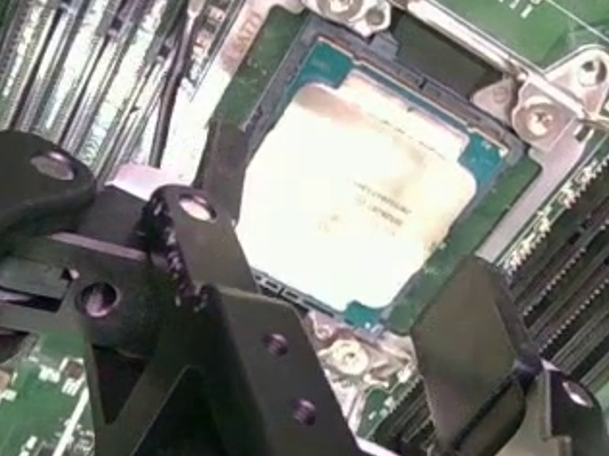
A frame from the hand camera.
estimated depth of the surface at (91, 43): 15.5 cm
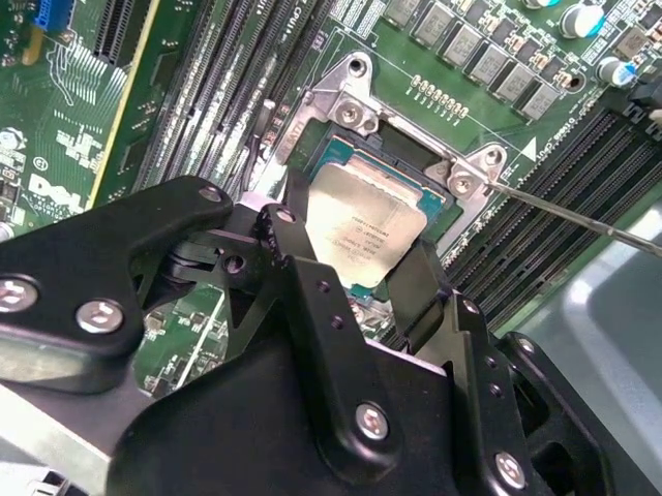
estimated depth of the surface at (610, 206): 15.1 cm
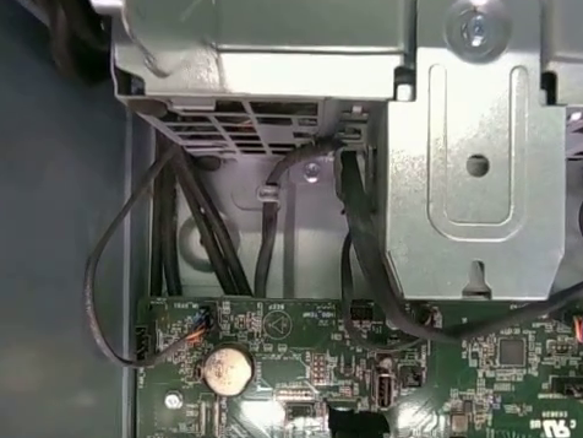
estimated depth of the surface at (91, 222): 18.0 cm
